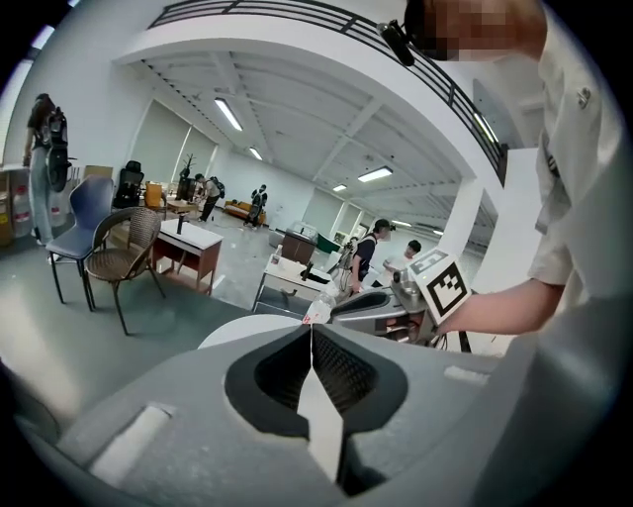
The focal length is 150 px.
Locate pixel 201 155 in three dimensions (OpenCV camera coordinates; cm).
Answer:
(-366.3, -313.3, 366.6)

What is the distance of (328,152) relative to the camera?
10.529ft

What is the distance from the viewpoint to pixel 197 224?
3323 millimetres

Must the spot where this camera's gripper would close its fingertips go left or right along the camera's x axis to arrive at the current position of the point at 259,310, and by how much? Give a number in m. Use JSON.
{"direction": "left", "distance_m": 0.556}

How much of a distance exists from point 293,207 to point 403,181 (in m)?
3.42

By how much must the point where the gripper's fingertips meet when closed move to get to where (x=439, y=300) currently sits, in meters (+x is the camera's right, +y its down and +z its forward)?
(0.148, 0.007, 0.039)

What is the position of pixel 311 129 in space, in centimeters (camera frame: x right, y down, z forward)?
(-6.0, -246.0, 249.0)

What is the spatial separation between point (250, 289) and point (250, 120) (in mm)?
3678

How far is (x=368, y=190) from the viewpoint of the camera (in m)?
4.43

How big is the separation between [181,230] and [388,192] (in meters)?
4.46

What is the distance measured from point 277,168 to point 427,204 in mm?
4706

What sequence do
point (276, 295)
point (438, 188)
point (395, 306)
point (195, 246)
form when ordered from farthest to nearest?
1. point (438, 188)
2. point (276, 295)
3. point (195, 246)
4. point (395, 306)

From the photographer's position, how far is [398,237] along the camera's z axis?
4963mm

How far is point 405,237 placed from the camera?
186.38 inches

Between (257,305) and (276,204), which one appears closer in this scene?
(257,305)

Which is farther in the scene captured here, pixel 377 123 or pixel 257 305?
pixel 377 123

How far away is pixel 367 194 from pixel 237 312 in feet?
15.24

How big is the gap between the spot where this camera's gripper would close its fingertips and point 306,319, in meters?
0.33

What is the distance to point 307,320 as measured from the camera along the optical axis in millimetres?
403

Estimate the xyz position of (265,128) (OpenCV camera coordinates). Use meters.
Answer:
(-1.200, -3.074, 2.978)

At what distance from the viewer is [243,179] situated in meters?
4.61

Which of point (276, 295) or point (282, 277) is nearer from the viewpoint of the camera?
point (282, 277)

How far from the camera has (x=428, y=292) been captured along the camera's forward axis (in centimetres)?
15.4

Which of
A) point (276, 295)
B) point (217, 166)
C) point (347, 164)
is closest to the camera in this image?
point (276, 295)

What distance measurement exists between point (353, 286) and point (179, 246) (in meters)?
1.89

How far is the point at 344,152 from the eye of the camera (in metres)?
2.92

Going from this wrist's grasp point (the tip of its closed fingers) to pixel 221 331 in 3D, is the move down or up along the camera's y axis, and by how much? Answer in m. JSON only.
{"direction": "down", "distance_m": 0.171}
